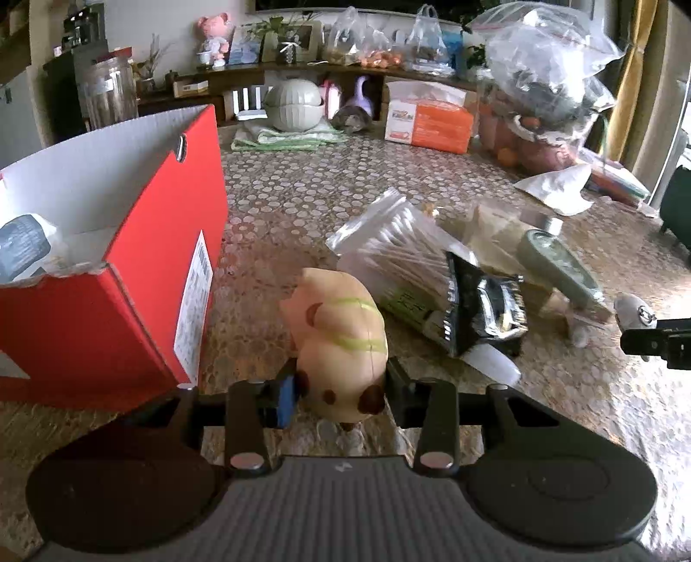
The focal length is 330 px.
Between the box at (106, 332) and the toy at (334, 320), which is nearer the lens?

The box is nearer.

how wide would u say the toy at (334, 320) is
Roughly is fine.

Somewhere near 4 cm.

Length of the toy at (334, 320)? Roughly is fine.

close to 7 cm

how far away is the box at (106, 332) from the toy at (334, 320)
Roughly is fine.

Close to 9 cm.

